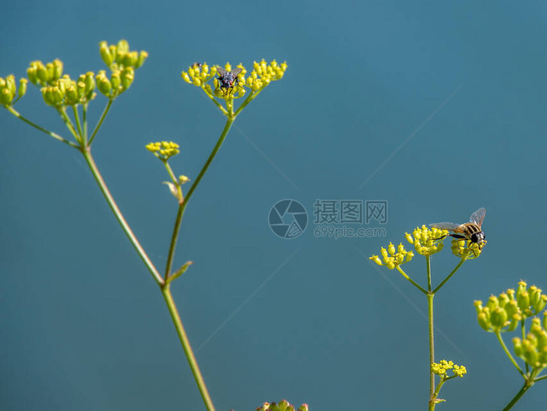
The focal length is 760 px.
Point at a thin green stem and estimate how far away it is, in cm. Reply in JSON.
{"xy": [189, 196], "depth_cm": 16.9}
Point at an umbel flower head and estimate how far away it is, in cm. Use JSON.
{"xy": [226, 80], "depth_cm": 19.6}
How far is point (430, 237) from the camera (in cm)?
20.8
